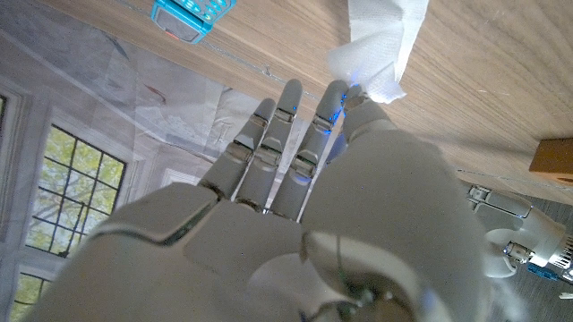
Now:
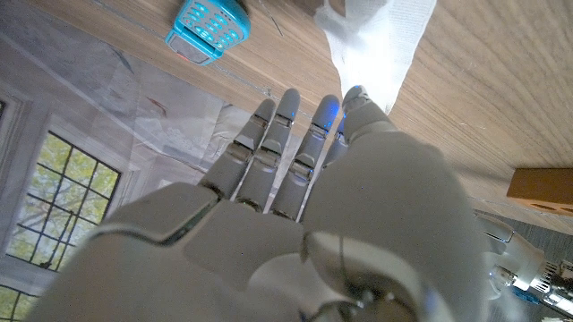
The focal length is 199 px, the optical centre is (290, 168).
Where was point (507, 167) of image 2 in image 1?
[530, 139]
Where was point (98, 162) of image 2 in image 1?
[102, 153]
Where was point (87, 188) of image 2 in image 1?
[95, 179]
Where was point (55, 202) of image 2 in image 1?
[66, 194]
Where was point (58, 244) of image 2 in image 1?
[73, 234]
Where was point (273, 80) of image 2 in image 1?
[271, 57]
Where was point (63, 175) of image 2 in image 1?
[70, 168]
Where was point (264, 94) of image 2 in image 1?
[263, 73]
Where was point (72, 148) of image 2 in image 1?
[77, 140]
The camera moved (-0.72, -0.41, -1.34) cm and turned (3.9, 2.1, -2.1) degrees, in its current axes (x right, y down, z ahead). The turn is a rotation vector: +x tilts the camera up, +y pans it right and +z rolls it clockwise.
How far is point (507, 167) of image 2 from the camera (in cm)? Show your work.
Same point in image 1: (530, 139)
Lens distortion: small
Corrected for the turn = (530, 139) rotated by (-3.9, -2.1, 2.1) degrees = (512, 162)
Disparity in x = 512 - 507 = 5 px, too small to triangulate
Depth ≈ 28.1 cm
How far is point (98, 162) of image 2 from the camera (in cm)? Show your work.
Same point in image 1: (102, 153)
Lens distortion: small
Corrected for the turn = (102, 153) rotated by (-3.9, -2.1, 2.1) degrees = (89, 159)
Disparity in x = 89 - 98 = -9 px, too small to triangulate
Depth ≈ 49.7 cm
